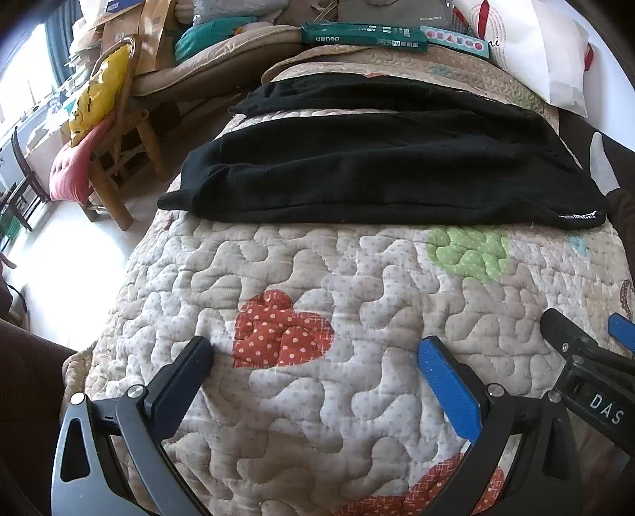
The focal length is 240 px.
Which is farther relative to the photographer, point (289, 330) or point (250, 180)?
point (250, 180)

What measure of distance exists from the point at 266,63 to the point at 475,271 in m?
0.655

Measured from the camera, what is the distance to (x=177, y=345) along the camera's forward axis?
10.5cm

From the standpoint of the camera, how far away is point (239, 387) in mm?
96

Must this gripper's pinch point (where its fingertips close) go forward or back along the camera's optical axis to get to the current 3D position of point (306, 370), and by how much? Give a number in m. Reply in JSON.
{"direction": "back", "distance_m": 0.031}

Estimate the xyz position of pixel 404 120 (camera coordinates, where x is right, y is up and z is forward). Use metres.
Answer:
(0.090, 0.149, 0.206)

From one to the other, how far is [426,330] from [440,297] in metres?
0.021

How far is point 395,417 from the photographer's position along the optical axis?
0.289 feet

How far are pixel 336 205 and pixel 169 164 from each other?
3.304 ft

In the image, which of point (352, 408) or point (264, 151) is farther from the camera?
point (264, 151)

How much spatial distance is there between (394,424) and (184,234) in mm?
165

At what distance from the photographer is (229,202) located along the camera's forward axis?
14.1cm

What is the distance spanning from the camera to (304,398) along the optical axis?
0.307ft

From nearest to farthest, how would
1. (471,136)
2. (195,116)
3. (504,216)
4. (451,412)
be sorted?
1. (451,412)
2. (504,216)
3. (471,136)
4. (195,116)

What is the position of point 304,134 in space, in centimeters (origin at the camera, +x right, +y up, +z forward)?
(-1.0, 10.7, 17.8)

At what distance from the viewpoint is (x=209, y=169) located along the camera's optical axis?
0.148 meters

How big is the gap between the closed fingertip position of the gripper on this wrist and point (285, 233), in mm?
58

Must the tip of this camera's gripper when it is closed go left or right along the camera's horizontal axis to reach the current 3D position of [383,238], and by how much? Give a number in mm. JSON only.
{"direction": "right", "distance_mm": 39}

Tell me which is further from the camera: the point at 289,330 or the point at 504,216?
the point at 504,216

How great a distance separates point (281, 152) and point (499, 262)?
6.87 inches

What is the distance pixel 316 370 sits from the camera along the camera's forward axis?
0.328 ft

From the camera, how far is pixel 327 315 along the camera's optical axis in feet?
0.371

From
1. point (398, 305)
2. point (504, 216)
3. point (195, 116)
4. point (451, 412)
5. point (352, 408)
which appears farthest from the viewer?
point (195, 116)

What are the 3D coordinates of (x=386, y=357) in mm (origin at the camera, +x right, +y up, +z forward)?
(32, -42, 102)

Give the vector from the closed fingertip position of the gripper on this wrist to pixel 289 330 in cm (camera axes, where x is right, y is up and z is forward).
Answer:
(-1.2, 0.5, -2.1)

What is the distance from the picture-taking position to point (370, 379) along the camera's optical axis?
98 mm
